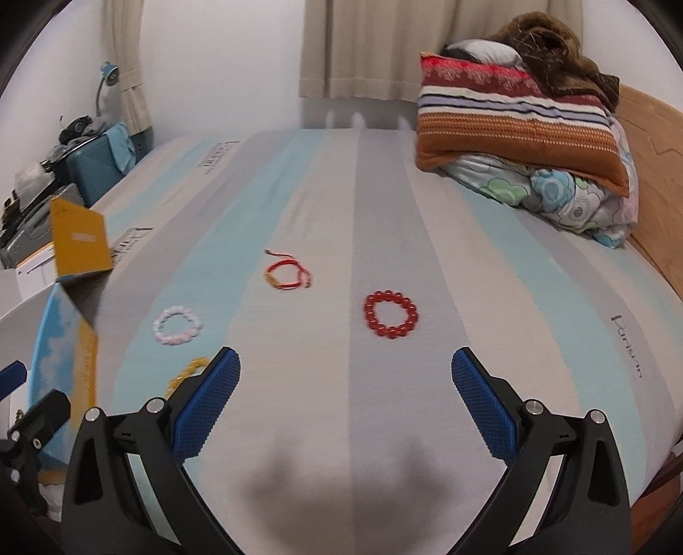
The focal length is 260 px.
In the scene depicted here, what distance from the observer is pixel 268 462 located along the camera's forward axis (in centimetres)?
19.0

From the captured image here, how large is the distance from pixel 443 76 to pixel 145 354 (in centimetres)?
97.7

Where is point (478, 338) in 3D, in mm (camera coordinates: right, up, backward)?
(165, -77, -301)

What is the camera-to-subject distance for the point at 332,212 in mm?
529

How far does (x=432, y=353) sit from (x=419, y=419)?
0.083 metres

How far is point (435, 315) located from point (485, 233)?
286 millimetres

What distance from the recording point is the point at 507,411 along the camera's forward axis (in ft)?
0.209

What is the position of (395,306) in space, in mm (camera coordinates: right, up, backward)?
(61, -37, -339)

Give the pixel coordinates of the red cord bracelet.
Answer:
(288, 273)

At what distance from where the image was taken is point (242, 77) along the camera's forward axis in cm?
81.1

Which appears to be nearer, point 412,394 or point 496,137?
point 412,394

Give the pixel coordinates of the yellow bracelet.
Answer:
(187,375)

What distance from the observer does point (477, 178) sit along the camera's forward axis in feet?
2.156

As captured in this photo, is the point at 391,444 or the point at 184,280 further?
the point at 184,280

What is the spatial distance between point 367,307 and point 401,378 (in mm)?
107

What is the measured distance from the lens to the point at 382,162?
2.469 feet

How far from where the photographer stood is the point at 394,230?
1.598 feet

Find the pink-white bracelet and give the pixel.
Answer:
(177, 325)

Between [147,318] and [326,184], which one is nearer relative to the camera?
[147,318]

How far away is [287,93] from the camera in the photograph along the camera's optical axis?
88.5cm

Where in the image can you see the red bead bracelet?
(391, 319)
